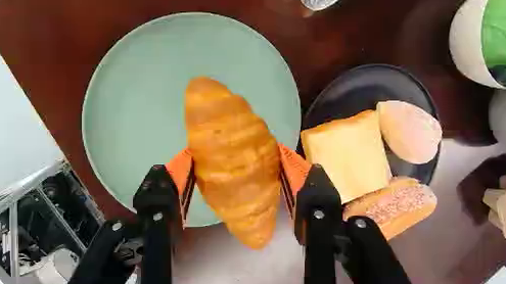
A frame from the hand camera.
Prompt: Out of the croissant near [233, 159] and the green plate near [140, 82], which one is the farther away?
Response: green plate

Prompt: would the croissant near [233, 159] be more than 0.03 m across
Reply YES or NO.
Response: YES

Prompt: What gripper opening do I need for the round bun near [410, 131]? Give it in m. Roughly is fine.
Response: 0.09

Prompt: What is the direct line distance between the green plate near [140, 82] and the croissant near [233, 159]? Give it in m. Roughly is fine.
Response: 0.18

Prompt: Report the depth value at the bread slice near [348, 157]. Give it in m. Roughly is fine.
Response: 0.32

